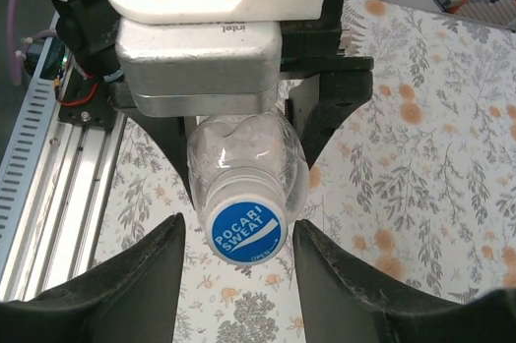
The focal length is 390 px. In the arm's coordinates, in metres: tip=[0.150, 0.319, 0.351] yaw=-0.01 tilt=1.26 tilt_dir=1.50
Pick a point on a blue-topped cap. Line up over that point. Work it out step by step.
Blue-topped cap: pixel (248, 229)
Spot straight below the gripper: (238, 227)
Error right in the picture ≈ 0.001 m
Error up in the picture ≈ -0.004 m
Picture right, in the arm's axes = (cos(yaw), sin(yaw)) = (cos(-0.01), sin(-0.01)) = (1.000, -0.010)
Picture up, in the arm's axes = (-sin(yaw), cos(yaw)) = (0.010, 1.000)
Move = error right · picture right + error up · picture up = 0.001 · (1.000, -0.010) + (-0.004) · (0.010, 1.000) = (0.001, -0.004) m
New position = tip + move = (0.150, 0.319) + (0.001, -0.004) = (0.151, 0.315) m
Distance to move = √(0.001² + (-0.004)²) = 0.004 m
Lined up to begin with (within 0.02 m)? 0.004 < 0.02, so yes
